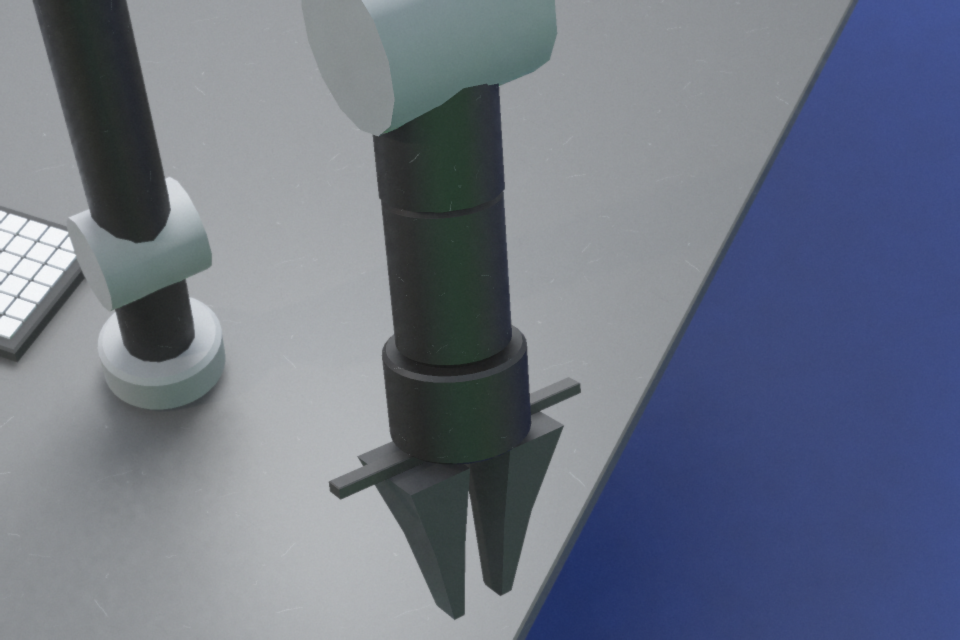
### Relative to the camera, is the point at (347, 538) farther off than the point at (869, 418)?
No

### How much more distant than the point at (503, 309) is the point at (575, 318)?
51 centimetres

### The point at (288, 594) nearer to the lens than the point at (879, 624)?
Yes

